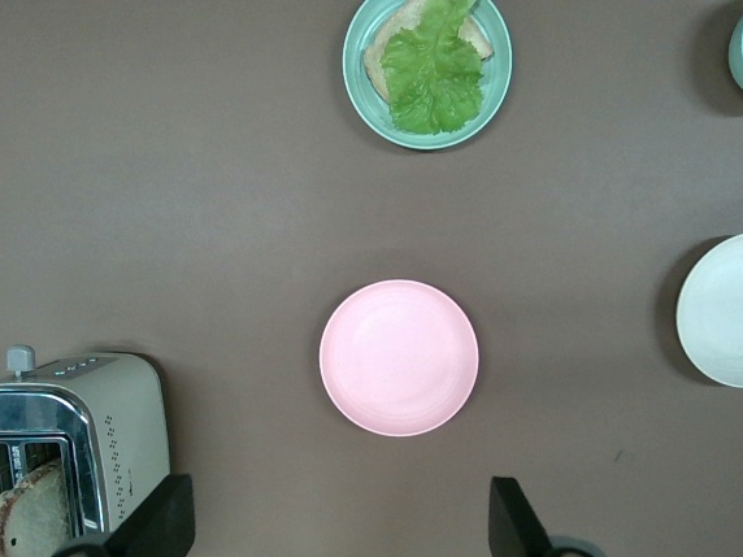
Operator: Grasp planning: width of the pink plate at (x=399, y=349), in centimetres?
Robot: approx. 20.1 centimetres
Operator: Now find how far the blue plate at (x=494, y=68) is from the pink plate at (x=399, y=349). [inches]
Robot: approx. 14.3 inches
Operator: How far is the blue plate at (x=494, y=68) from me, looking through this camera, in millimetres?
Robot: approx. 599 millimetres
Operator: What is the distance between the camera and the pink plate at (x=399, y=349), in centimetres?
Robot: approx. 65.8 centimetres
